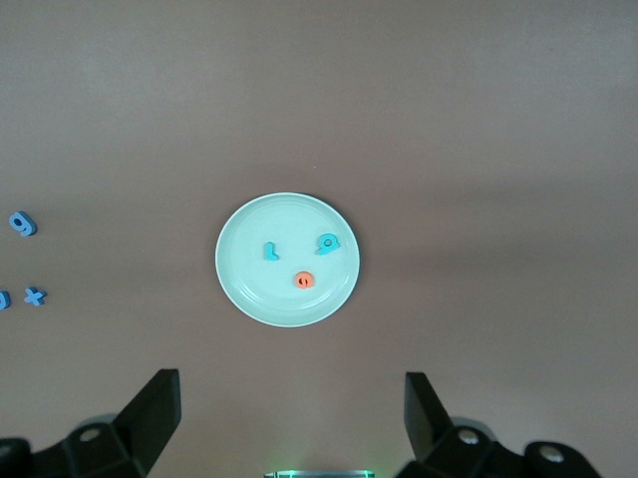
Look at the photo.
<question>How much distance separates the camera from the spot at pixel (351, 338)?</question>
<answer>59.6 centimetres.</answer>
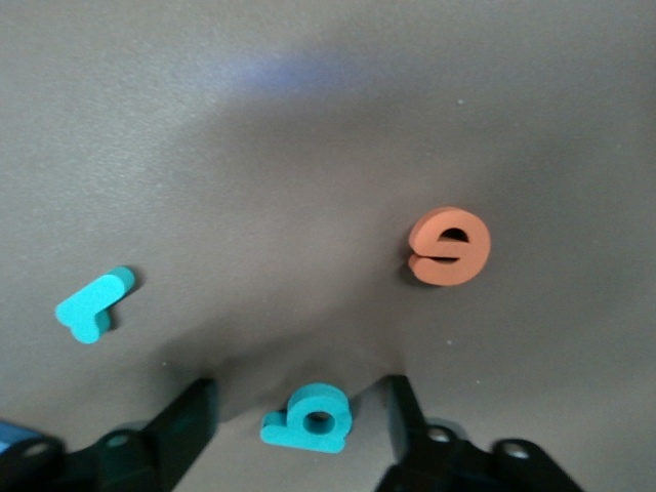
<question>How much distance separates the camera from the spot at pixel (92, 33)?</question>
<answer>11.3 centimetres.</answer>
